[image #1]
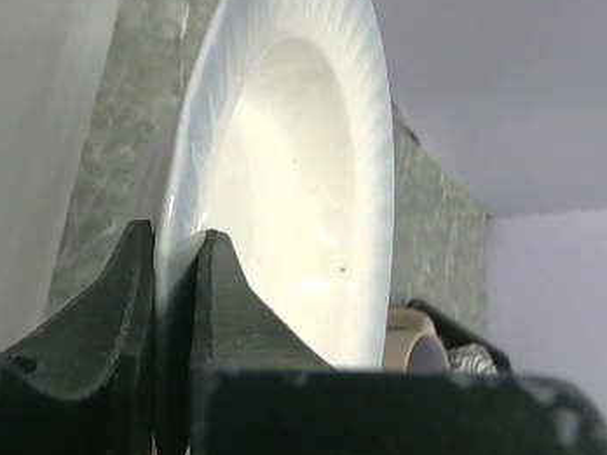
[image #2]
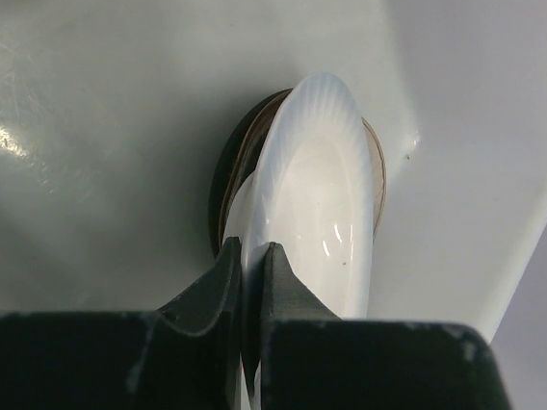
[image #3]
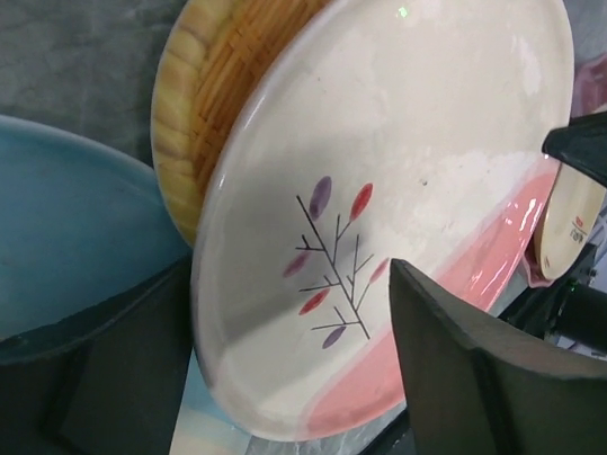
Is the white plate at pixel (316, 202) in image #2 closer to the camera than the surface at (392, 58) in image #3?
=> No.
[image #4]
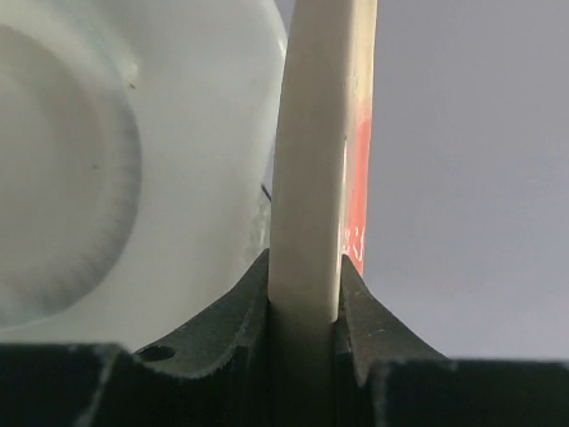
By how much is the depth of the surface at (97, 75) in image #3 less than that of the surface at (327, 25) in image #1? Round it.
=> 0.07 m.
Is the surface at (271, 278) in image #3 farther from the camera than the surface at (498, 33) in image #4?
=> No.
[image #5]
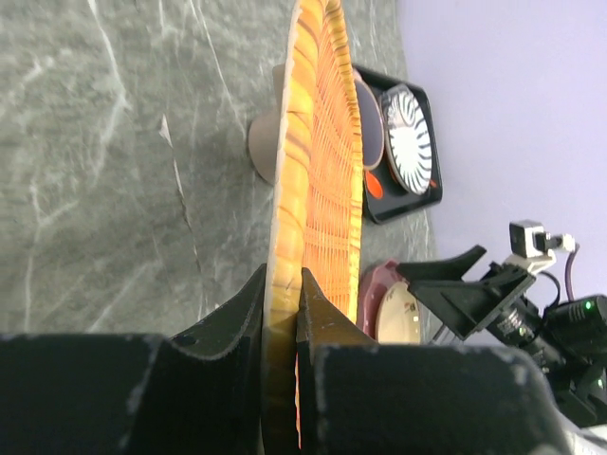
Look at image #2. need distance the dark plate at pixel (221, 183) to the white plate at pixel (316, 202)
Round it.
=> ~0.05 m.
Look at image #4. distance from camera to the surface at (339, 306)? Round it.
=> ~0.10 m.
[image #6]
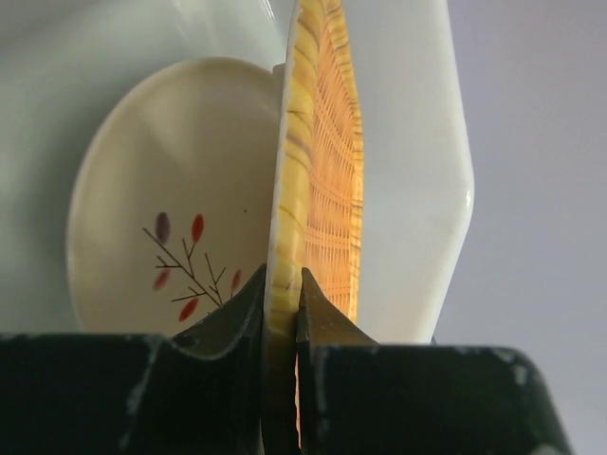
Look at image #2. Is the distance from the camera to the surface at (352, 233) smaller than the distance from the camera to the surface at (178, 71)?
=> No.
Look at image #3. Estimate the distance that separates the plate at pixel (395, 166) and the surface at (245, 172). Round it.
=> ~0.07 m.
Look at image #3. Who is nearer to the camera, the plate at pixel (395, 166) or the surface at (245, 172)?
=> The surface at (245, 172).
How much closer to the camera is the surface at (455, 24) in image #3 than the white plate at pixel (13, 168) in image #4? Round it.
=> 0.17 m.
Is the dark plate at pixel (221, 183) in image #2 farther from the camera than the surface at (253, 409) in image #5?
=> Yes.
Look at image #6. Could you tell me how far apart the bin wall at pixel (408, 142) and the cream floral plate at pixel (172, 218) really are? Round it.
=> ~0.22 m.
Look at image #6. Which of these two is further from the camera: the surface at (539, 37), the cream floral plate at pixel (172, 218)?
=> The surface at (539, 37).
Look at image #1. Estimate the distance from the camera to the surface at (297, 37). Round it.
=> ~0.18 m.
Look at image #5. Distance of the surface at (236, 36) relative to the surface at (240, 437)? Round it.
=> ~0.40 m.
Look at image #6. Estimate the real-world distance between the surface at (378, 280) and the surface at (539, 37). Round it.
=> ~0.22 m.
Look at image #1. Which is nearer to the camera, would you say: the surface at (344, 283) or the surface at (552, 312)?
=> The surface at (344, 283).
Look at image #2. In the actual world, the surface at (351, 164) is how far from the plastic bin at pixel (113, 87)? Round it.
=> ~0.13 m.
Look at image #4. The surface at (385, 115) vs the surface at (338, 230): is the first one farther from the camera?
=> Yes.
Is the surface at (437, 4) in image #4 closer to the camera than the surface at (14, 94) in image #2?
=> No.
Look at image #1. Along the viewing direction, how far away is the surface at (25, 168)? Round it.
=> ~0.23 m.
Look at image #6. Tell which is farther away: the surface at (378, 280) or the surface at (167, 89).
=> The surface at (378, 280).
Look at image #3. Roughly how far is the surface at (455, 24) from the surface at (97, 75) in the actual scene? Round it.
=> ~0.12 m.
